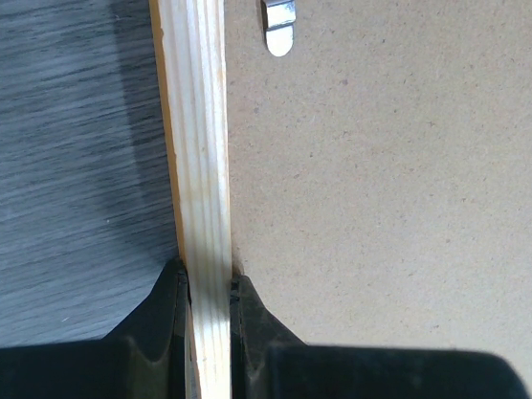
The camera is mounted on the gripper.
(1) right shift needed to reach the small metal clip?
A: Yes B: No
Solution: A: Yes
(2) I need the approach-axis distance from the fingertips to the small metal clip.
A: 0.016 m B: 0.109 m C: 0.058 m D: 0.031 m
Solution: D: 0.031 m
